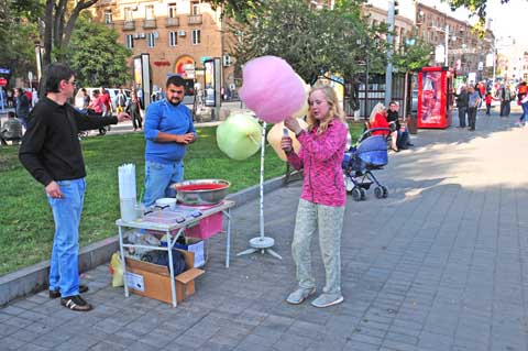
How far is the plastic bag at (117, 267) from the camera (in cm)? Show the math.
Endpoints: (115, 252), (119, 287)
Actual span ≈ 32.9 cm
Span in the image = √((119 − 115)² + (287 − 252)²) = 35 px
Focal length ≈ 480 px
Depth = focal length × actual span ÷ span in the image = 480 × 32.9 ÷ 35 = 451.2 cm
